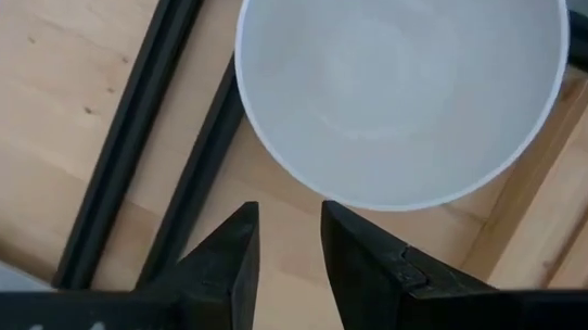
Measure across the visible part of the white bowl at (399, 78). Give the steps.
Physical size ≈ 14.3 cm
Opposite edges: (239, 85), (560, 85)
Apparent size = 560 - 239 = 321 px
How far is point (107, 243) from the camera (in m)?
0.25
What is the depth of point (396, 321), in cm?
6.1
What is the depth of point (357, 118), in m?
0.23
